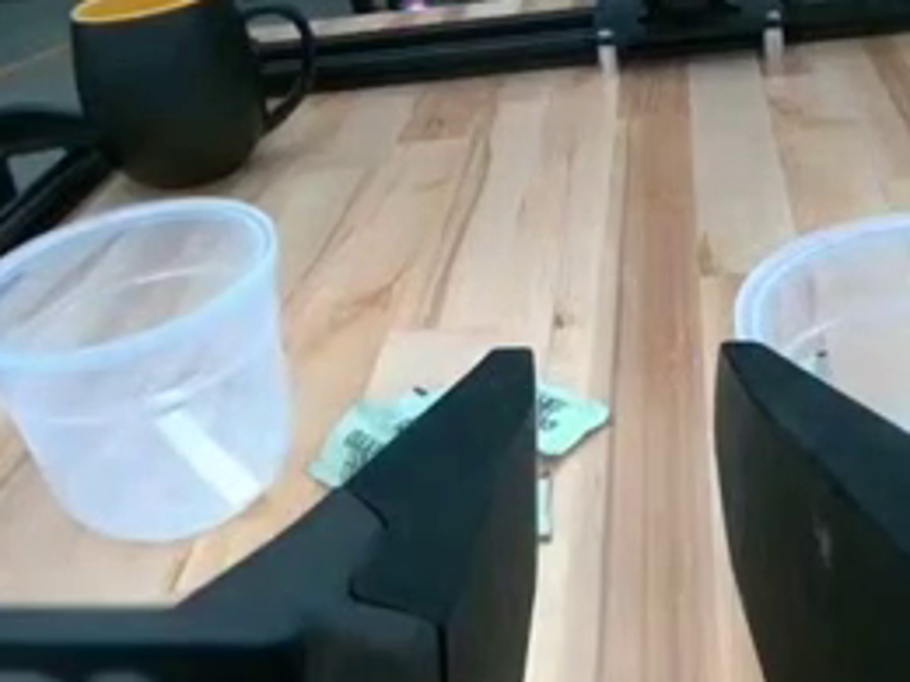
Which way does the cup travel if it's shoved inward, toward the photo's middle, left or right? right
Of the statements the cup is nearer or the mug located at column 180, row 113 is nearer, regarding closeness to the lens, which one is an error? the mug is nearer
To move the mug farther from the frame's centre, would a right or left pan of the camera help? right
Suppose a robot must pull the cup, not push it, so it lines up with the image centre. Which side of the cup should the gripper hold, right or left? right
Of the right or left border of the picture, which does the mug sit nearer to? left
